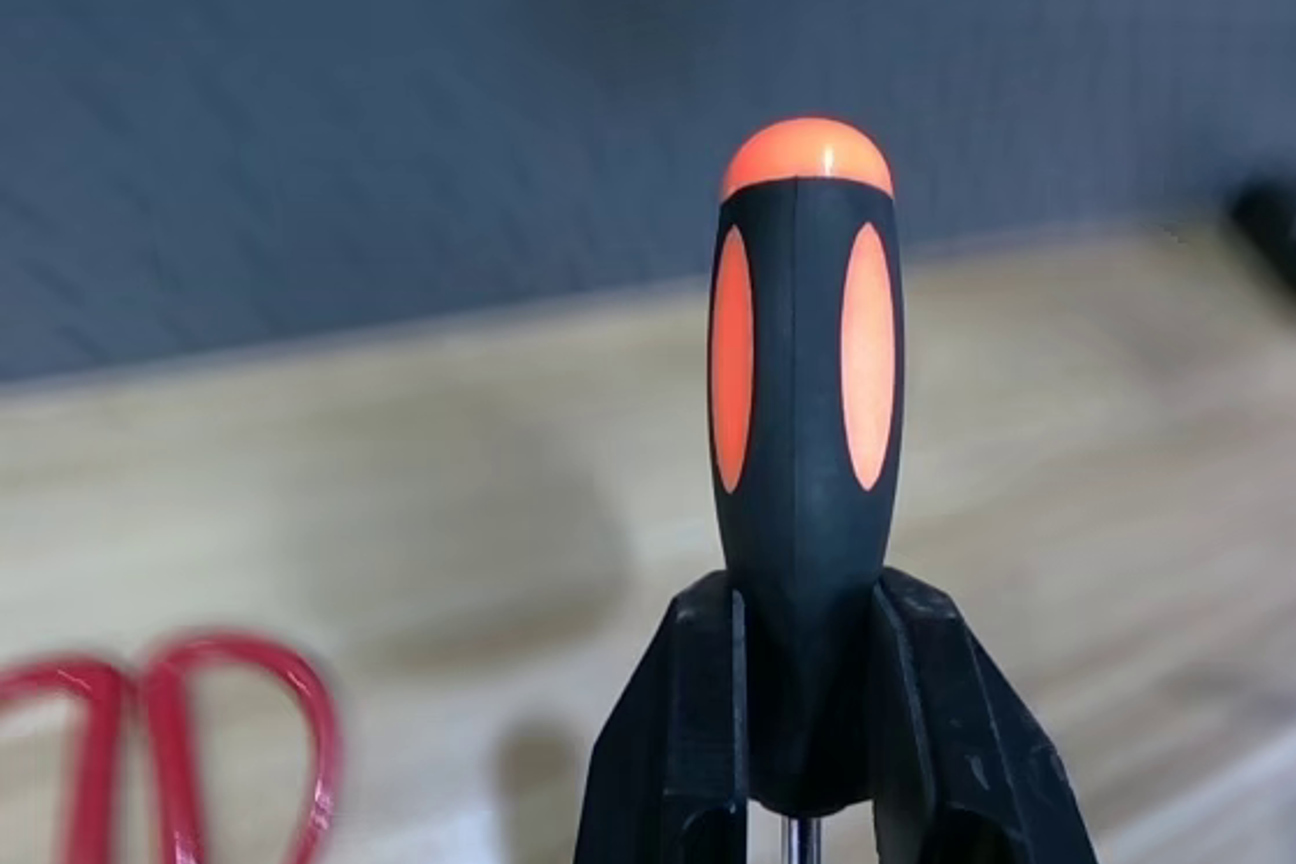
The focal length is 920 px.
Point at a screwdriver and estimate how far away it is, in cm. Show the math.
Position in the image: (803, 436)
Edge pixels: (722, 523), (889, 523)
Span in the image = 889 - 722 = 167 px
True span: about 2.1 cm
Depth = focal length * true span / span in the image = 920 * 2.1 / 167 = 11.6 cm
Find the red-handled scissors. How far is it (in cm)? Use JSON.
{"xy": [181, 830], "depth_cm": 21.7}
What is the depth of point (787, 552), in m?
0.112
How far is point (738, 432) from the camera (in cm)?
11.4
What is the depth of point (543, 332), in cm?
32.2
